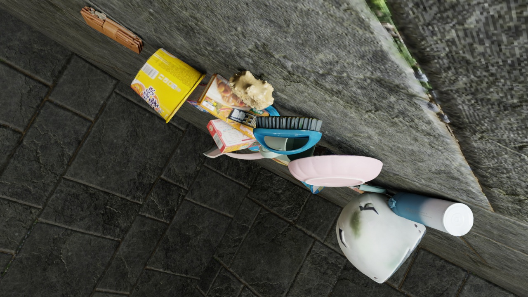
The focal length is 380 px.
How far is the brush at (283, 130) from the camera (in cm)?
71.3
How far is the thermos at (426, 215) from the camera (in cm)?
82.4
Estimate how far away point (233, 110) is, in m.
0.796
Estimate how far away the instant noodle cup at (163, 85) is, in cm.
82.2
